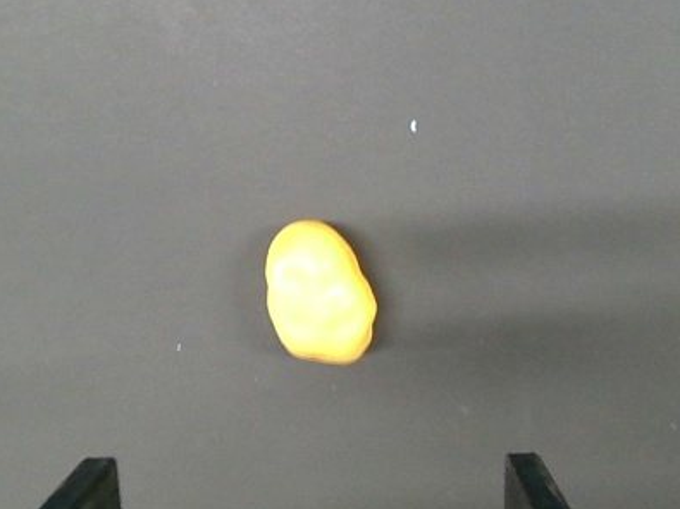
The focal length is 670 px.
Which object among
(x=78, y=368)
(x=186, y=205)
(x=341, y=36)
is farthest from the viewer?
(x=78, y=368)

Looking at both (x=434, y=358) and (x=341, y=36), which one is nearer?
(x=341, y=36)

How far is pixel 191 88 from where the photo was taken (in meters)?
0.423

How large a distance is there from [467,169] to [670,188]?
13.2cm

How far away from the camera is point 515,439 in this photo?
1.555 feet

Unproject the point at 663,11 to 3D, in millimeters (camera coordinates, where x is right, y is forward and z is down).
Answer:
(197, 397, -148)

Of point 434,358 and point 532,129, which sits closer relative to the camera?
point 532,129

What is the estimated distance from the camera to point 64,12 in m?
0.414

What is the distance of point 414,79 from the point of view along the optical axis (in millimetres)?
415

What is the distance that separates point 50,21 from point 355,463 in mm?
360

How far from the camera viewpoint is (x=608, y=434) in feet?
1.541

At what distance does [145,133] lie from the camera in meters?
0.431

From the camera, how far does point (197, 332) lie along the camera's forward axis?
1.525 feet

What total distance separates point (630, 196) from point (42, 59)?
386mm

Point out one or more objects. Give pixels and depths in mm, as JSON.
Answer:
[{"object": "yellow-tan potato", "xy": [317, 294], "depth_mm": 406}]

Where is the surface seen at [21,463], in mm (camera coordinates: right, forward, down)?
(-235, 496, 154)

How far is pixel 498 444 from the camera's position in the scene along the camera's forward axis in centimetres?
47.6

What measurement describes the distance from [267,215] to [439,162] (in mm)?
118
